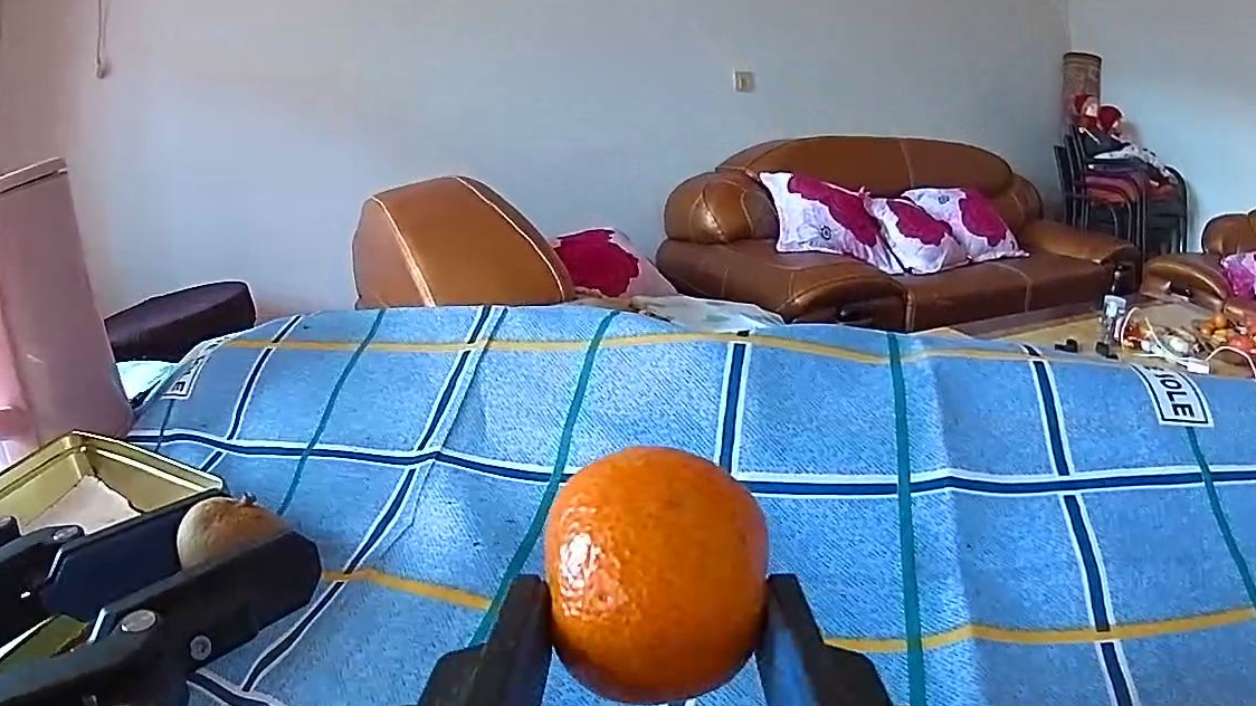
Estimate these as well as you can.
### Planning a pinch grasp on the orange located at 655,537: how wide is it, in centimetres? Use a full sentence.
In reality, the orange located at 655,537 is 3.5 cm wide.

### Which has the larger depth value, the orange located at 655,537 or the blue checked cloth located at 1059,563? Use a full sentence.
Seen from the camera, of the orange located at 655,537 and the blue checked cloth located at 1059,563 the further one is the blue checked cloth.

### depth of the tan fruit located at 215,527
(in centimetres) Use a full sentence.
The distance between the lens and the tan fruit located at 215,527 is 12.9 cm.

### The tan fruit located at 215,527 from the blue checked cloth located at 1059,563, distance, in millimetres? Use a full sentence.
The straight-line distance between the tan fruit located at 215,527 and the blue checked cloth located at 1059,563 is 283 mm.

